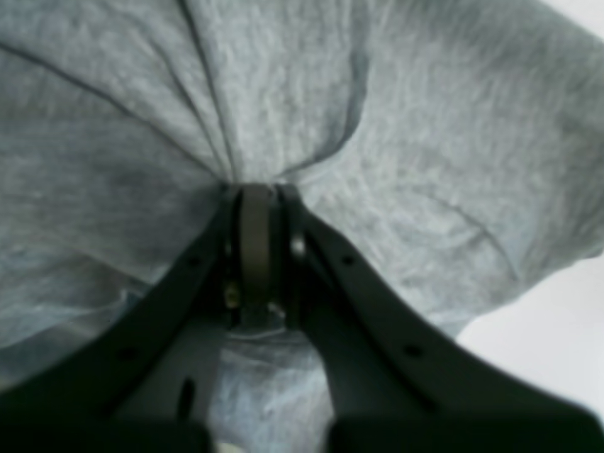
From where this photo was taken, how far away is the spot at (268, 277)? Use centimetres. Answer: 9.5 centimeters.
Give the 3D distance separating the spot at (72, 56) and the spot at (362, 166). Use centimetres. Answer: 11.3 centimeters.
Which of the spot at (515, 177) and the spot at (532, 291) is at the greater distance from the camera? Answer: The spot at (532, 291).
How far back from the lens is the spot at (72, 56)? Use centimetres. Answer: 11.4 centimeters.
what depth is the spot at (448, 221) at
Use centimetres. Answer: 15.4 centimeters.
